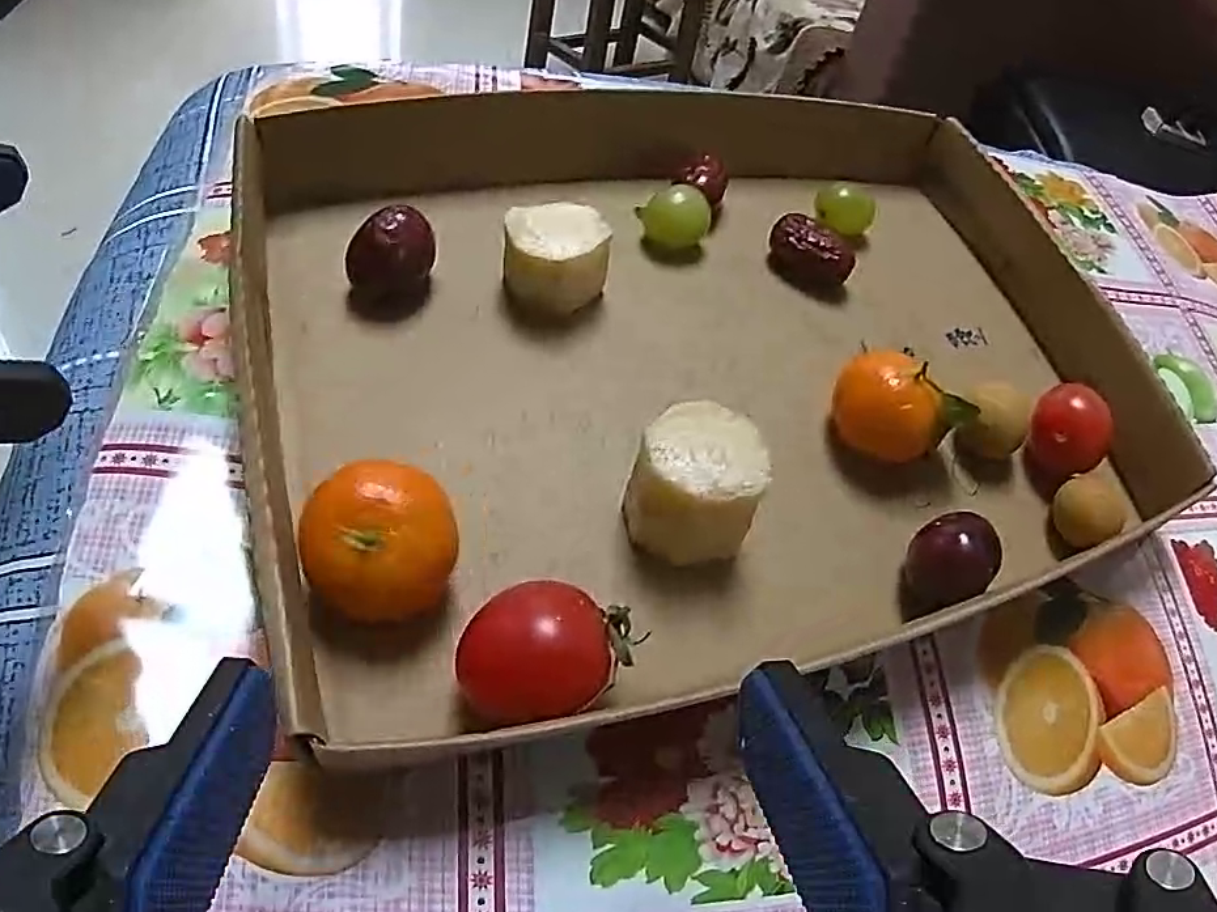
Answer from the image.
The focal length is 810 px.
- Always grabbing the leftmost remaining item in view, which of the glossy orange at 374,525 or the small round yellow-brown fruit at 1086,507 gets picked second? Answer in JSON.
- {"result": "the small round yellow-brown fruit"}
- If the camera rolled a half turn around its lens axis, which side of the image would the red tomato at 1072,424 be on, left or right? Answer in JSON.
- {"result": "left"}
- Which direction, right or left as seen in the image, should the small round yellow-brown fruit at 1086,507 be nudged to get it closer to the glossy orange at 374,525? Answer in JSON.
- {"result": "left"}
